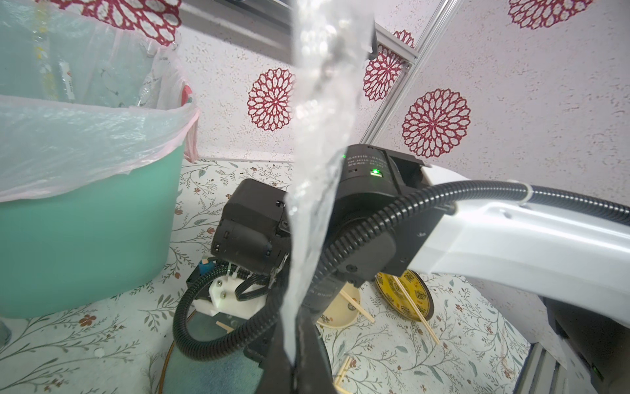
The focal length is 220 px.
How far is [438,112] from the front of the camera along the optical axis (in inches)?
29.82

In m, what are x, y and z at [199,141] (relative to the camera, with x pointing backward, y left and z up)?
(-0.600, 0.271, 0.136)

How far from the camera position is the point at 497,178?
0.633 m

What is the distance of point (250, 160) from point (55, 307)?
48.3 centimetres

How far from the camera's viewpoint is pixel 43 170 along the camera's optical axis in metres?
0.136

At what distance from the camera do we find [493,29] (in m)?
0.630

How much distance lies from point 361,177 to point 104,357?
0.338m

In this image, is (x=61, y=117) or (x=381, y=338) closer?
(x=61, y=117)

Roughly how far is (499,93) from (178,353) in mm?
914

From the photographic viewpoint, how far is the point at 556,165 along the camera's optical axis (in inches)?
21.35

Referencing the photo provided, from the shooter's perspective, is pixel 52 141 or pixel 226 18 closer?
pixel 52 141

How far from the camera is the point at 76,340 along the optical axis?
252 mm

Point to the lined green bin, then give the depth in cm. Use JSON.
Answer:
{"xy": [86, 222], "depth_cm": 19.7}

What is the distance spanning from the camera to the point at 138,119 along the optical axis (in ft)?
0.513

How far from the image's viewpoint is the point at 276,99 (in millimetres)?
633

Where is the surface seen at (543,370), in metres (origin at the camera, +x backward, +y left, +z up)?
(-0.507, -0.562, -0.378)

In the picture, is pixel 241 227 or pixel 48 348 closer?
pixel 241 227

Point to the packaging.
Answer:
[320,137]

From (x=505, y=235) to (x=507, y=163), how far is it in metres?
0.688
